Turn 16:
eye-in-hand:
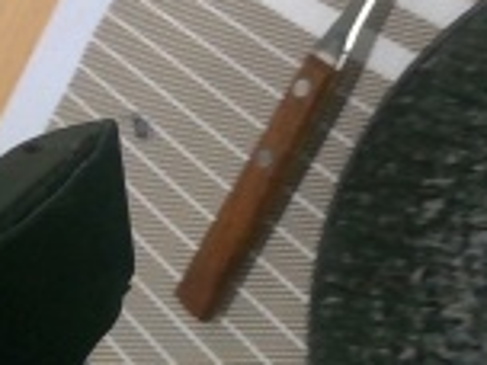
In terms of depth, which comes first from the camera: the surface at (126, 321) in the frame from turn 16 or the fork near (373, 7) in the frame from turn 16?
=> fork near (373, 7) in the frame from turn 16
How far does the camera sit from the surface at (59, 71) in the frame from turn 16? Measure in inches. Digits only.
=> 12.7
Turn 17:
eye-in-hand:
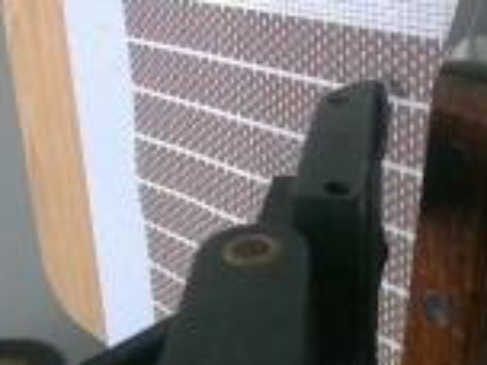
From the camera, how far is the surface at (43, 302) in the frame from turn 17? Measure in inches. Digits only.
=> 52.5
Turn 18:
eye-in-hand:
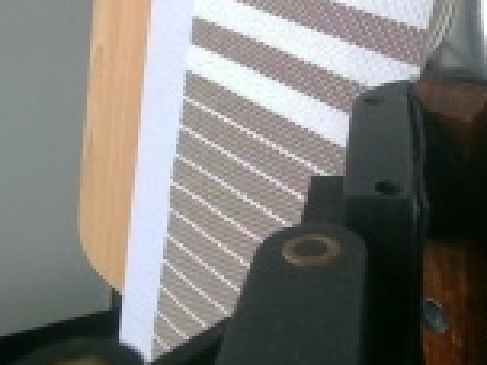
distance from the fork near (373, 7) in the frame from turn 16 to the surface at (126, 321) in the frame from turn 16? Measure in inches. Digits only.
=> 5.9
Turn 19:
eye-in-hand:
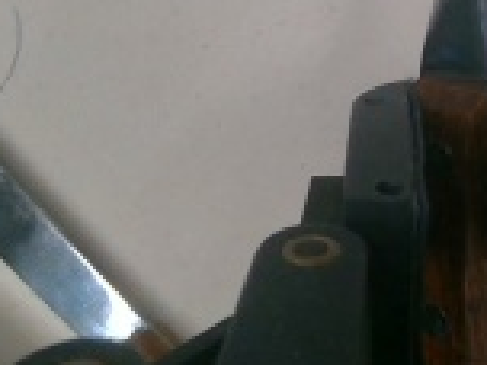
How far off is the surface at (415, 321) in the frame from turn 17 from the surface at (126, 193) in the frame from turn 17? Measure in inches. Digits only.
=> 4.7
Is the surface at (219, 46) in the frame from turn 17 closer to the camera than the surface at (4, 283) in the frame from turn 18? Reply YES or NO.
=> YES
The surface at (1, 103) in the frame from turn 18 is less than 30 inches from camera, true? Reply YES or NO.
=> NO
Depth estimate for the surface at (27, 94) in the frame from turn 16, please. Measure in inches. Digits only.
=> 13.1
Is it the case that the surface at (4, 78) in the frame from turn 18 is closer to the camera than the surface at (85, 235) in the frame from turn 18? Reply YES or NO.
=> NO
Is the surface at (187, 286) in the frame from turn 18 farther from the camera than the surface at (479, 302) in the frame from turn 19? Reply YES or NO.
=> YES
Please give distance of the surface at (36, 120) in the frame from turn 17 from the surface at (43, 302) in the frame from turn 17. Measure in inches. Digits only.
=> 43.1
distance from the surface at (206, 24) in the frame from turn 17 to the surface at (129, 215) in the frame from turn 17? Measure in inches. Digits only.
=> 2.9
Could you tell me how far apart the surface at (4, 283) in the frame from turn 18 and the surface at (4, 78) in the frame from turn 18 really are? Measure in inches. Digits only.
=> 15.5
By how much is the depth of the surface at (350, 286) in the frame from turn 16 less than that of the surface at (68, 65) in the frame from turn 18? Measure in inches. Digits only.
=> 46.2
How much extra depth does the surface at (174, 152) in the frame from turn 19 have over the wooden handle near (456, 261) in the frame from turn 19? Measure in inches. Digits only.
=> 2.2
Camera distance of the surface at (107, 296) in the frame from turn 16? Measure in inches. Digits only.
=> 3.6
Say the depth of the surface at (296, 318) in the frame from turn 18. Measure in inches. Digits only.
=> 2.5
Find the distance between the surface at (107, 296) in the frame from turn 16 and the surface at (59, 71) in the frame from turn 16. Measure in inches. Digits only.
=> 9.7
